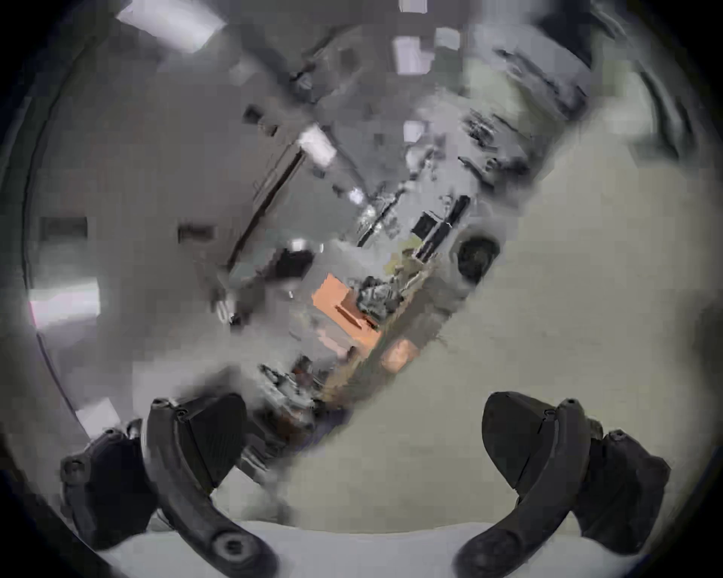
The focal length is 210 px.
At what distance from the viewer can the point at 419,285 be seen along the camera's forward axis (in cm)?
117.2

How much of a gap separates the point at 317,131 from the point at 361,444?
4280 mm

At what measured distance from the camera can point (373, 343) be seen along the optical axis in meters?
1.046

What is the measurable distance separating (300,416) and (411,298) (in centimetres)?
338.7

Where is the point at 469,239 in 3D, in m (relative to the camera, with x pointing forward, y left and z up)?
(1.310, -0.724, 0.339)

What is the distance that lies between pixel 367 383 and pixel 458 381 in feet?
2.022

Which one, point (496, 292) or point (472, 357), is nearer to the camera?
point (472, 357)

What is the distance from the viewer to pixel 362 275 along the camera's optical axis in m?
6.542

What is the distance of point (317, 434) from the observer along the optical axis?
0.880 m

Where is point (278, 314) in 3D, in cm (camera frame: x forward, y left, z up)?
(634.7, 259.9, -77.3)

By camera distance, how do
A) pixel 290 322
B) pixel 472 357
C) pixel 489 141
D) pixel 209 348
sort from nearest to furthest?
pixel 472 357 < pixel 489 141 < pixel 209 348 < pixel 290 322

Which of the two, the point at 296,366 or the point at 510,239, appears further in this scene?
the point at 296,366

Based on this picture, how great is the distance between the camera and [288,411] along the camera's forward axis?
4.235 meters

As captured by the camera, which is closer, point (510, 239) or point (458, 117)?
point (510, 239)

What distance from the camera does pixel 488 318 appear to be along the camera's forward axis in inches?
22.90

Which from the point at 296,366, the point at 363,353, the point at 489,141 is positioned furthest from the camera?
the point at 296,366

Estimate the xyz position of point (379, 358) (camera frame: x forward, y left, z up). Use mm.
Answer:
(1028, -86, -342)

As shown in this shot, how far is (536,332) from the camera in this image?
0.351 metres

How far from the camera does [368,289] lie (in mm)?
1324

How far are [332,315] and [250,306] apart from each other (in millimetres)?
2619

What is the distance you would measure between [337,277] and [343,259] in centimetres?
57.9

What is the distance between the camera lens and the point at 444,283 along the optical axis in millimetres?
1368

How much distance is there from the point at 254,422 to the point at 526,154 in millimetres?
7821
